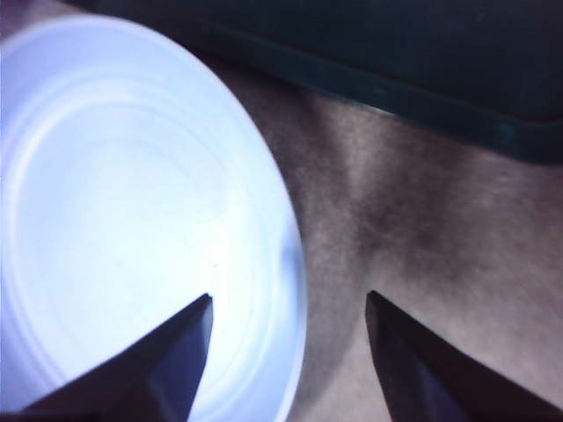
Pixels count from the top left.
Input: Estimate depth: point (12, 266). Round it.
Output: 9 in
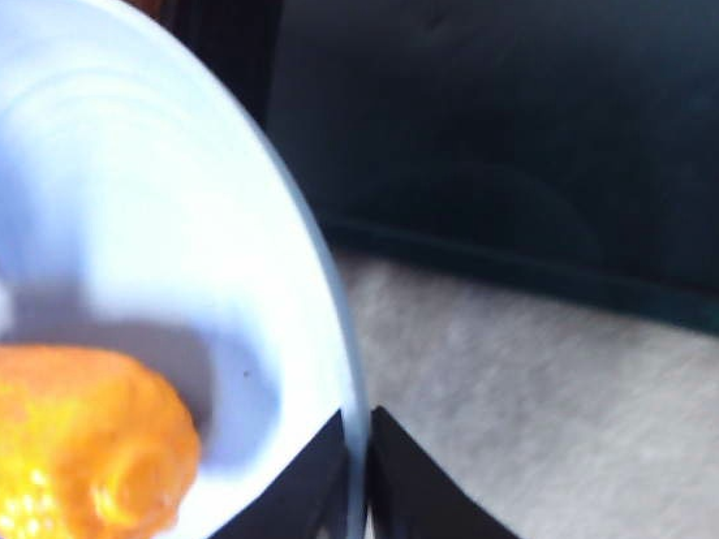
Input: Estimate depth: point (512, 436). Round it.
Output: 8 in
